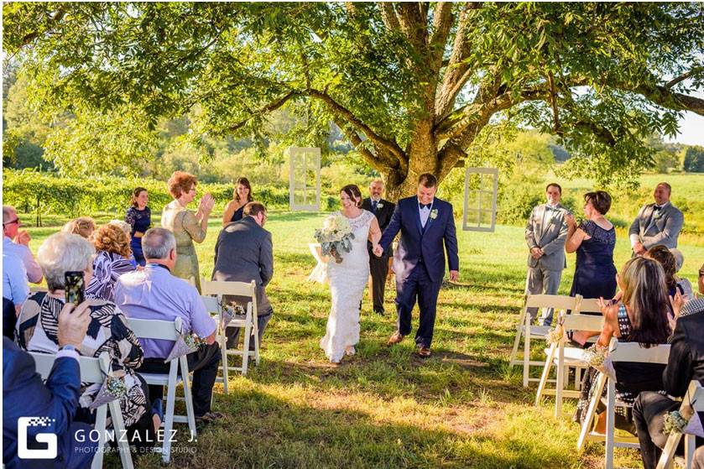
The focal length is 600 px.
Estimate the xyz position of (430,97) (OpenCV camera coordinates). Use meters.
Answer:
(1.31, -2.29, 10.09)

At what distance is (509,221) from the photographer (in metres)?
31.7

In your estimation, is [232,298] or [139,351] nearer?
[139,351]

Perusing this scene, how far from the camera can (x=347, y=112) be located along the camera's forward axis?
32.3 feet

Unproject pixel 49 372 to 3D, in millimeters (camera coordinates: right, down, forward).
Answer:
(-1439, 660, 2867)

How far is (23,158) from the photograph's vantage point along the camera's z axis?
33312mm

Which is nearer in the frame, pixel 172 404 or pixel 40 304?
pixel 40 304

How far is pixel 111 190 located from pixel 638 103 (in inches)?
928

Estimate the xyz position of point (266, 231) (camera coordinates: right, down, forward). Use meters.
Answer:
(-0.97, -0.03, 6.85)

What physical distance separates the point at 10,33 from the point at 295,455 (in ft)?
24.4

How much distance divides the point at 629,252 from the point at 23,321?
877 inches

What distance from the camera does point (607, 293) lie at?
7000 mm

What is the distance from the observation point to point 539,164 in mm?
39812

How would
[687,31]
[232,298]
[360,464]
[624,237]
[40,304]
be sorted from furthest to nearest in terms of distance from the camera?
[624,237], [687,31], [232,298], [360,464], [40,304]

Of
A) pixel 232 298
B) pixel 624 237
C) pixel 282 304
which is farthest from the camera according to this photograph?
pixel 624 237

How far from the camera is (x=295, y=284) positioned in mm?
11703

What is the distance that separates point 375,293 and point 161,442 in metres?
5.06

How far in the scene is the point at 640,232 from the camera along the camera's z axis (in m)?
8.76

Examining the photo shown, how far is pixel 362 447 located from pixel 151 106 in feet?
17.8

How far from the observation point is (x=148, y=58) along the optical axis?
759cm

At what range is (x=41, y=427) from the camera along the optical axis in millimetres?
2658

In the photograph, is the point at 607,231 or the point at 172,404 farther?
the point at 607,231

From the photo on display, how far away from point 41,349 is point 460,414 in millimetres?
3457
